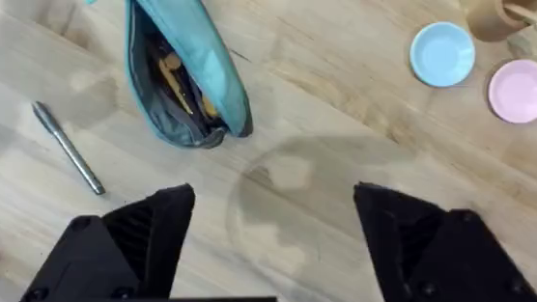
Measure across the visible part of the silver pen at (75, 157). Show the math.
Physical span: about 14.4 cm
Opposite edges: (34, 102), (102, 193)
Apparent span = sqrt((102 - 34)^2 + (193 - 102)^2) = 114 px
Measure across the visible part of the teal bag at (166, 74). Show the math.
Physical span: about 11.2 cm
Opposite edges: (130, 86), (228, 54)
Apparent span = sqrt((228 - 130)^2 + (86 - 54)^2) = 103 px
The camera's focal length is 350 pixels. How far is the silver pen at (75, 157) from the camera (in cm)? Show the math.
Depth = focal length * physical span / apparent span = 350 * 14.4 / 114 = 44.2 cm
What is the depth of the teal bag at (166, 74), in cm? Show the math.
Depth = focal length * physical span / apparent span = 350 * 11.2 / 103 = 38.1 cm
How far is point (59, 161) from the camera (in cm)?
46.4
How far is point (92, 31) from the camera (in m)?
0.453
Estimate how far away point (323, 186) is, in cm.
46.3
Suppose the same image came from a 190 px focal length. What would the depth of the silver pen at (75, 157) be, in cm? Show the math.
Depth = focal length * physical span / apparent span = 190 * 14.4 / 114 = 24.0 cm
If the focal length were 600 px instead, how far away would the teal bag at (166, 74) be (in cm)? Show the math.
Depth = focal length * physical span / apparent span = 600 * 11.2 / 103 = 65.2 cm
